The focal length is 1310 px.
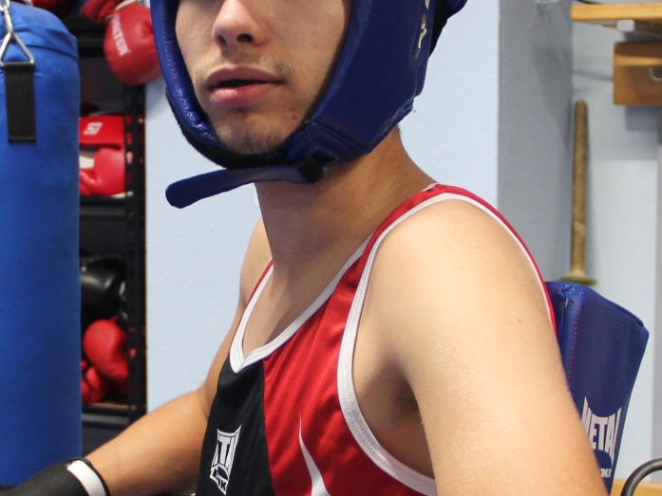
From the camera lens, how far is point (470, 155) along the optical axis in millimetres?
2692

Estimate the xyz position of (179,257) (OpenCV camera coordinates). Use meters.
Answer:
(-0.35, 0.02, 2.98)

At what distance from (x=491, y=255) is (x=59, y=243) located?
41.3 inches

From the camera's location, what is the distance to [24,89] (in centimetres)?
167

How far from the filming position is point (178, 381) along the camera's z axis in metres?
3.00

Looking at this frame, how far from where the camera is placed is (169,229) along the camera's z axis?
2.99 metres

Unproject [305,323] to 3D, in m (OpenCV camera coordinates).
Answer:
(-0.02, 0.06, 0.96)

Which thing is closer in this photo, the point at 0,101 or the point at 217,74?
the point at 217,74

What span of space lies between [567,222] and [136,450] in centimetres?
197

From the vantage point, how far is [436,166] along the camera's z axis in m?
2.73

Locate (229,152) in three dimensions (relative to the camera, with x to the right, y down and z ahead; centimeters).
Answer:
(-8, -7, 96)

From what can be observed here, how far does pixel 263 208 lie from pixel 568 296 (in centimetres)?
27

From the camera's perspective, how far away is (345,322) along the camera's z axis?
908 millimetres

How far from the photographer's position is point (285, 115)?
3.10 ft

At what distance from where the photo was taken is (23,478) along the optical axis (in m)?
1.70

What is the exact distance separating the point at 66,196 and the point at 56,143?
0.26 ft

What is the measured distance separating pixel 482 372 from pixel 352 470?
17cm

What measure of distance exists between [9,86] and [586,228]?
5.66 ft

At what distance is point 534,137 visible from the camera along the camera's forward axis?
2838mm
